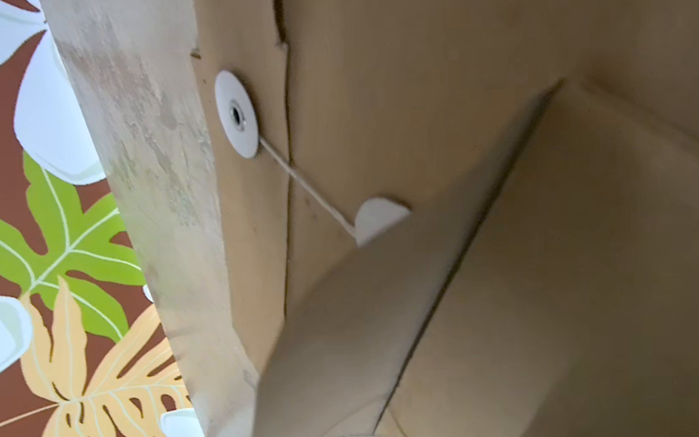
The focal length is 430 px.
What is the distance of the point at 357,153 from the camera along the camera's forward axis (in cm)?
10.5

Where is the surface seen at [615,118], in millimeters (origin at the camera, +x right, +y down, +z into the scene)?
(37, -13, 61)

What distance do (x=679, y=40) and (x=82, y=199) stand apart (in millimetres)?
426

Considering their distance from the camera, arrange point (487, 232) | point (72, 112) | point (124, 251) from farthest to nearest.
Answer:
point (124, 251), point (72, 112), point (487, 232)

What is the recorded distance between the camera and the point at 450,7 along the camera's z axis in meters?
0.075

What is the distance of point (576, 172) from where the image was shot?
0.221ft

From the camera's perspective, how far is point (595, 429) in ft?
0.259

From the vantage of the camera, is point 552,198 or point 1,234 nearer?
point 552,198

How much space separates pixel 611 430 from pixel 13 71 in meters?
0.409

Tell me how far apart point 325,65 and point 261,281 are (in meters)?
0.098

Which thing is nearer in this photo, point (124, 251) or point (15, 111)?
point (15, 111)

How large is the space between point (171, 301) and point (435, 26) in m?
0.321

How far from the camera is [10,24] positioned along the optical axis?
32.2 centimetres

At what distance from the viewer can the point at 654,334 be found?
66 mm

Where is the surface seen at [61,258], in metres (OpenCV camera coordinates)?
(-0.252, 0.035, 0.383)

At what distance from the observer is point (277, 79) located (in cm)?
11.5

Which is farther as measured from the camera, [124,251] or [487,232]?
[124,251]

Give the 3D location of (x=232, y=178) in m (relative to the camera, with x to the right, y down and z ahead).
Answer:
(-0.042, -0.012, 0.160)

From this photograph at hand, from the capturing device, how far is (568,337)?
7.7cm

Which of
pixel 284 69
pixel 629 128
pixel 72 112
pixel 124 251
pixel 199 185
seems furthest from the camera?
pixel 124 251

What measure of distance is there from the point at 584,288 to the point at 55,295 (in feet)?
1.447

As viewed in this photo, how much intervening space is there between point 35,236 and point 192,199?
0.769 feet

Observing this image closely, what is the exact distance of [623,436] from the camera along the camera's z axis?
0.075 meters
